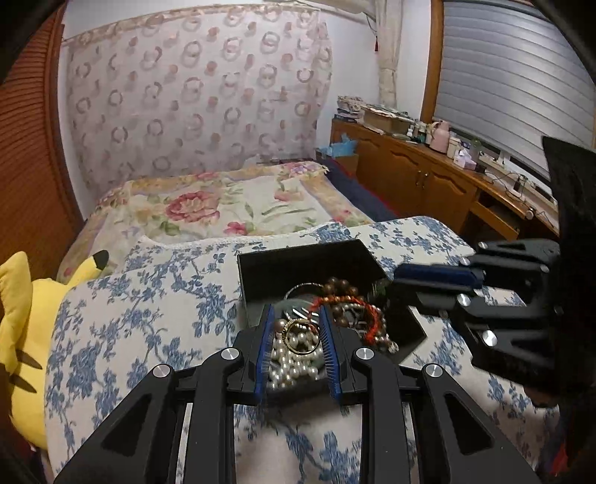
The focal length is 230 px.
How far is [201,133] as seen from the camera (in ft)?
5.200

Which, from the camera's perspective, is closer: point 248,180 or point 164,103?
point 248,180

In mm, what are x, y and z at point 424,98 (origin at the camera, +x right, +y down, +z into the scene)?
(1067, -1308, 1380)

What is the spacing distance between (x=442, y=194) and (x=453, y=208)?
4.53 inches

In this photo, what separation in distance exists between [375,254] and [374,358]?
0.849 feet

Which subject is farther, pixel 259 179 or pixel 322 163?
pixel 322 163

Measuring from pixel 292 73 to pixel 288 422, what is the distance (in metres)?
2.170

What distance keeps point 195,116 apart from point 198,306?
72.73 inches

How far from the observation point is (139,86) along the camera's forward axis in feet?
3.536

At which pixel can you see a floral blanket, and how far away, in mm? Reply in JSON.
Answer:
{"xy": [224, 205], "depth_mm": 948}

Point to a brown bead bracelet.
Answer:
(341, 289)

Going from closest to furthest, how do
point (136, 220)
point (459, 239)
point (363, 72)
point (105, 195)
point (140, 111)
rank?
point (459, 239)
point (136, 220)
point (105, 195)
point (140, 111)
point (363, 72)

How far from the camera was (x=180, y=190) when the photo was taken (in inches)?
40.84

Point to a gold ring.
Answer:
(300, 337)

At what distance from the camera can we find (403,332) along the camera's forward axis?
177mm

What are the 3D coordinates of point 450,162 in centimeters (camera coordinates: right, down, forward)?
(97.4, -58.2, 113.9)

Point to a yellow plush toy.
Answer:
(19, 328)

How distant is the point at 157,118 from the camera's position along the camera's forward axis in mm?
1327

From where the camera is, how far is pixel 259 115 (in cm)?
169.0

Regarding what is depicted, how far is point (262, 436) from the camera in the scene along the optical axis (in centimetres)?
13.5

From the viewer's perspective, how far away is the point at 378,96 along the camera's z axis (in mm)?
1728

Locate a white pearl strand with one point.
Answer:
(294, 363)

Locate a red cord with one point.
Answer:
[376, 323]
